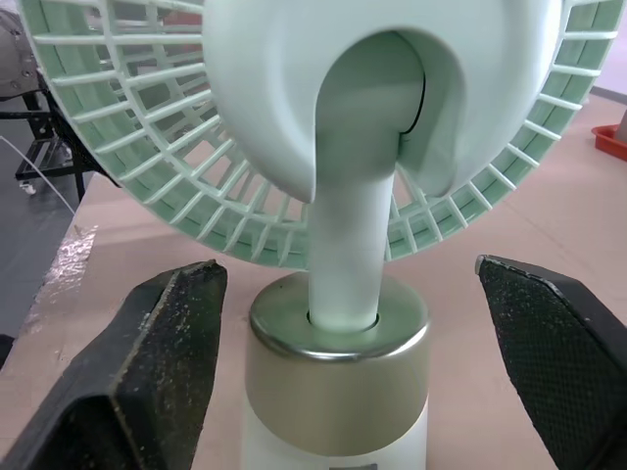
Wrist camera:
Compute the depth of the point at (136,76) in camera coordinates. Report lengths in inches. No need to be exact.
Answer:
3 inches.
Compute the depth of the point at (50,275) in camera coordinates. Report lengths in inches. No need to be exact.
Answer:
11 inches.
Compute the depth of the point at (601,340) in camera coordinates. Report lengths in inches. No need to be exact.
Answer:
2 inches.
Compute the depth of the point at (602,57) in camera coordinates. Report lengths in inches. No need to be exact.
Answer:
4 inches.
